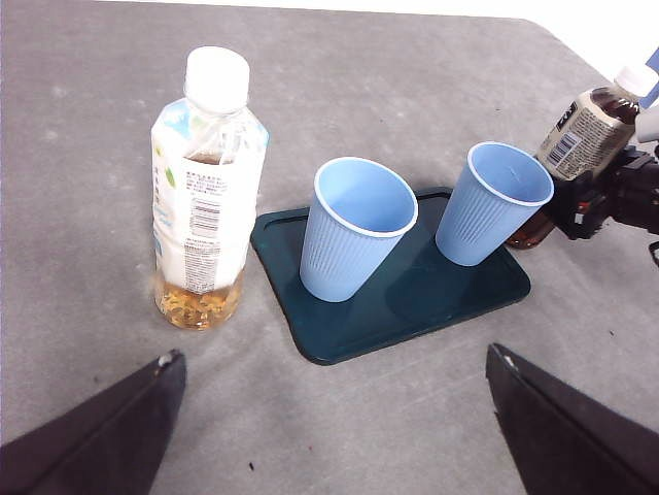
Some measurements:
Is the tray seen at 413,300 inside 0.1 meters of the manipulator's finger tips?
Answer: no
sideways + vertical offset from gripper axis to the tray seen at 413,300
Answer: right: 0.070 meters; down: 0.129 meters
